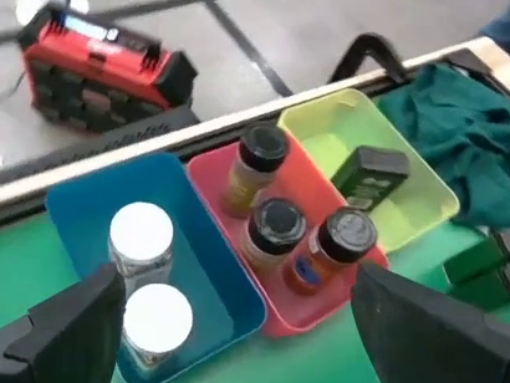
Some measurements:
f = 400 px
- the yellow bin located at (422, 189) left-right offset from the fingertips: 24 centimeters right.
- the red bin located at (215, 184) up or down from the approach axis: Down.
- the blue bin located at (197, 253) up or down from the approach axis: Down.
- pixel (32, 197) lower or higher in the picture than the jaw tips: Higher.
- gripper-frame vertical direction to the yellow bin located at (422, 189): Down.
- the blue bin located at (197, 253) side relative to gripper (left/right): Left.
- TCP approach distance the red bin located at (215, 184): 32 centimeters.
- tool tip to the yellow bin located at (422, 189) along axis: 34 centimeters.
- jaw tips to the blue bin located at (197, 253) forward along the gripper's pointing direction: 28 centimeters.
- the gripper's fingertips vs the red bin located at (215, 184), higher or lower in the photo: Lower.
